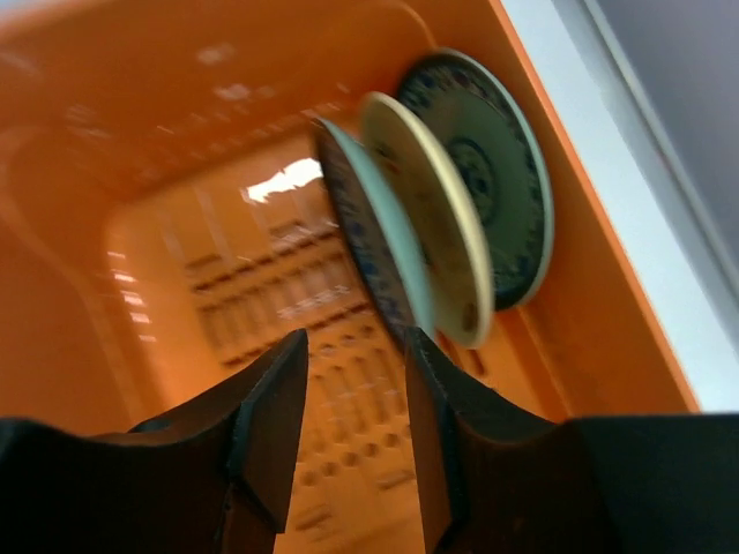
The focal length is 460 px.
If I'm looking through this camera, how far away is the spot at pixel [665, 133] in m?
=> Around 0.396 meters.
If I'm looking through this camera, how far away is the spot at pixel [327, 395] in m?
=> Around 0.320 meters.
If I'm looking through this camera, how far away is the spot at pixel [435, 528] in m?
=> Around 0.084 meters.
